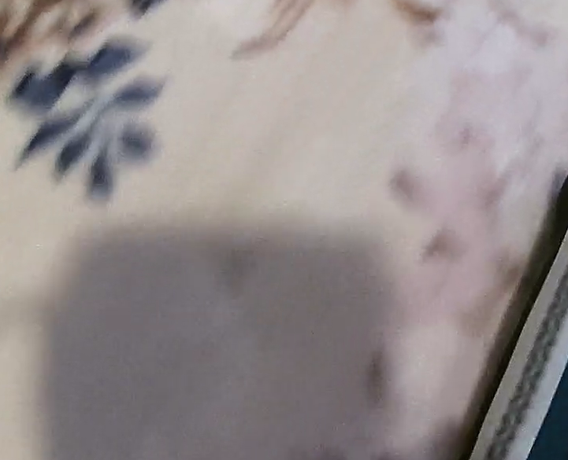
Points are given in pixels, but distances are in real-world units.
The segment joining pixel (314, 180) and pixel (302, 57) has a length of fifty-two millimetres.
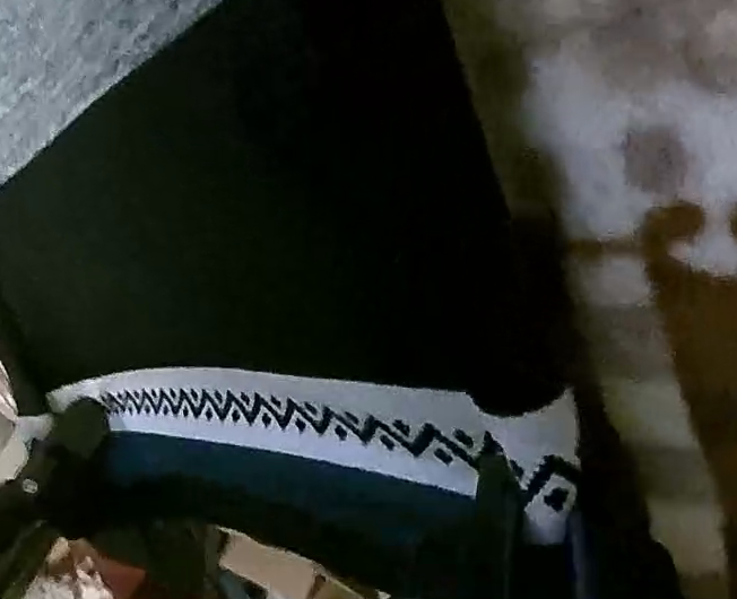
The segment joining pixel (25, 554) and pixel (86, 49) has a length of one hundred fifty-nine millimetres.
